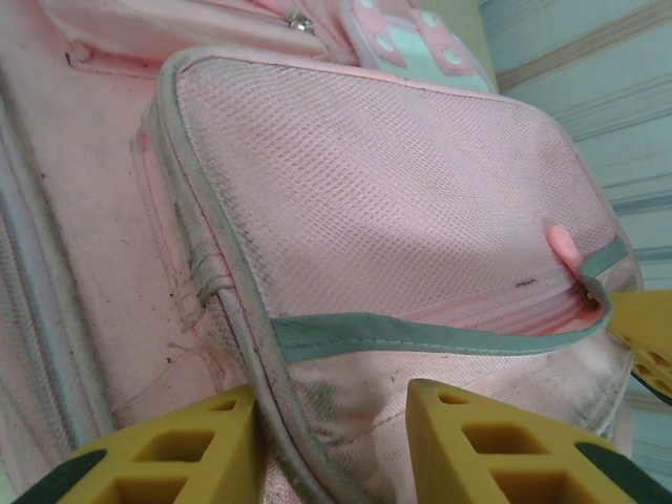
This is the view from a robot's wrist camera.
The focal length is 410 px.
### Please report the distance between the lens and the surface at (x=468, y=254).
roughly 6.0 inches

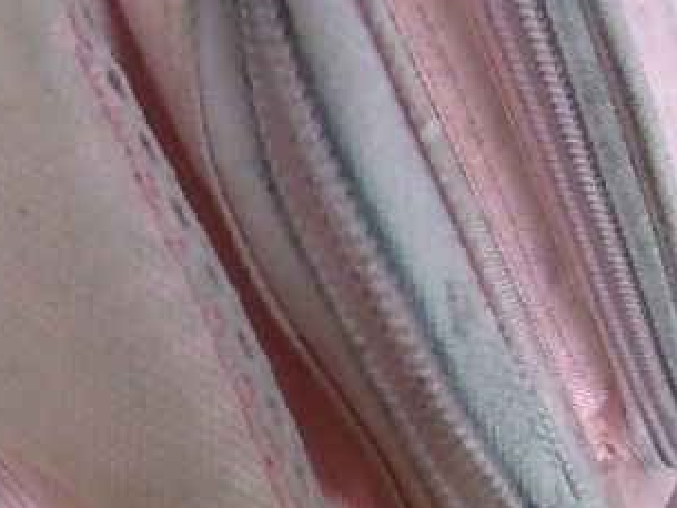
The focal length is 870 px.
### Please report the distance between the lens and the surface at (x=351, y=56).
roughly 2.8 inches

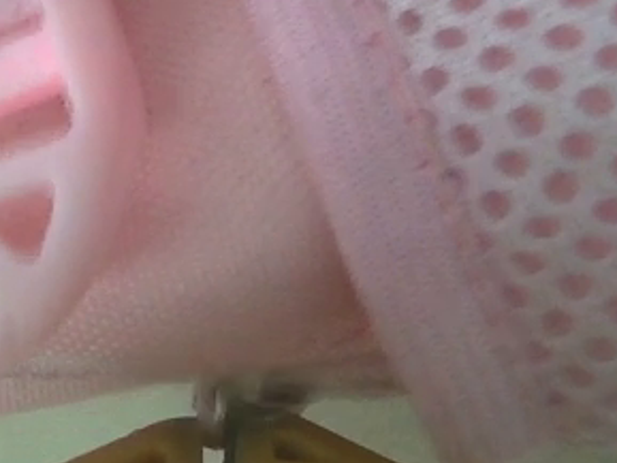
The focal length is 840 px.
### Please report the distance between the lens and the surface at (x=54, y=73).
roughly 3.1 inches

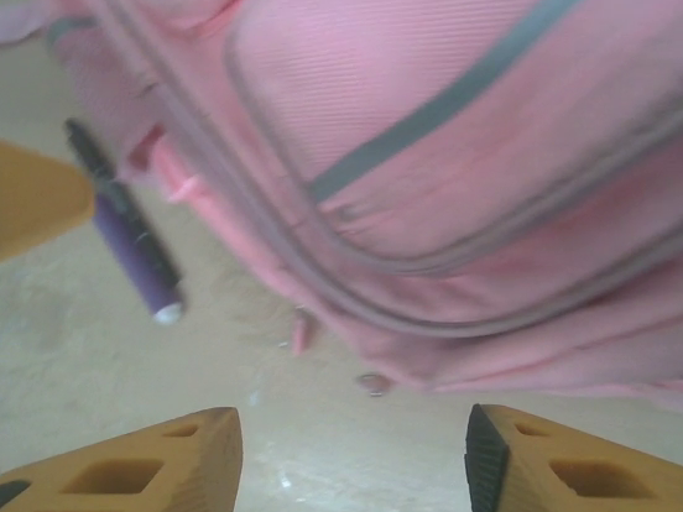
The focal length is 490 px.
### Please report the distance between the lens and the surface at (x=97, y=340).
roughly 12.1 inches

